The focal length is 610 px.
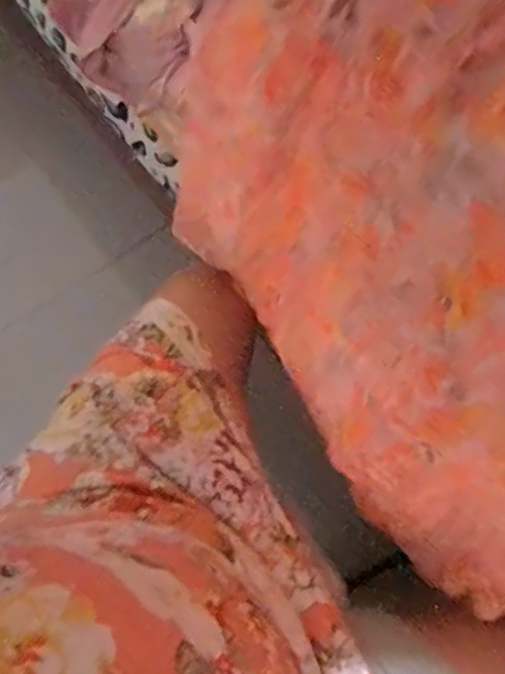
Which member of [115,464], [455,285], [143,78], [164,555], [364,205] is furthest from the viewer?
[143,78]

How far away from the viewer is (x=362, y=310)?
37.0 centimetres

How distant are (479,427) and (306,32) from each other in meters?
0.200

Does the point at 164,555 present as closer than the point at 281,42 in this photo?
No

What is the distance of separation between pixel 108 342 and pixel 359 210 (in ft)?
1.252

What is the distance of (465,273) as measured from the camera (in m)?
0.260

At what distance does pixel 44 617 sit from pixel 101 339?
0.446 meters

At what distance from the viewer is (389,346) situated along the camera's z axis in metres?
0.343

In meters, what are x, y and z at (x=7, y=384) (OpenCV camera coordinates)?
(-0.231, 0.045, 0.584)

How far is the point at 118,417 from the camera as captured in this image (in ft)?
1.773

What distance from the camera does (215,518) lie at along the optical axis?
49.9 cm

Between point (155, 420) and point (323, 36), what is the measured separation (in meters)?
0.352

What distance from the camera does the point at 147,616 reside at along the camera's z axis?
9.75 inches

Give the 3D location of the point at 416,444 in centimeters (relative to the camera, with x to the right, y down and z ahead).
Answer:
(10.0, 6.5, 36.8)

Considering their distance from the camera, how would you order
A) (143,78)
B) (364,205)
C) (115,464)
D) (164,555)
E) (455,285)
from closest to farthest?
(455,285) → (364,205) → (164,555) → (115,464) → (143,78)

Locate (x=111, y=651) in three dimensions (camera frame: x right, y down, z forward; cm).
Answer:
(-5.0, 11.2, 22.0)

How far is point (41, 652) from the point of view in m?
0.206

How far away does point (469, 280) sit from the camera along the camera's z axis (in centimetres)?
25.8

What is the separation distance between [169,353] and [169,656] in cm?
37.2

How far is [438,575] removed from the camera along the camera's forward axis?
56.3 centimetres

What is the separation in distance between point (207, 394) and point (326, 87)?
1.117 ft

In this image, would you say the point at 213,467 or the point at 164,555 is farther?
the point at 213,467
